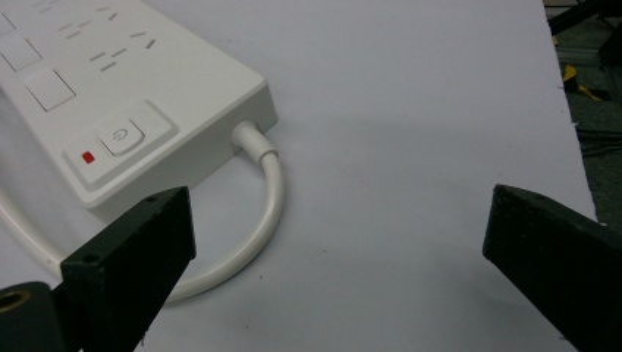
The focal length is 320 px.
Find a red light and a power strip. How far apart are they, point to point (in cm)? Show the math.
Red light: at (87, 156), depth: about 11.8 cm
Power strip: at (132, 99), depth: about 13.8 cm
Offset in the image plane: about 2.7 cm
Depth offset = 13.8 - 11.8 = 2.0 cm
Total distance = sqrt(offset in the image plane^2 + depth offset^2) = sqrt(2.7^2 + 2.0^2) = 3.4 cm
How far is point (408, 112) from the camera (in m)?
0.15
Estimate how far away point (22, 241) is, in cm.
12.2
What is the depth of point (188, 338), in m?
0.11
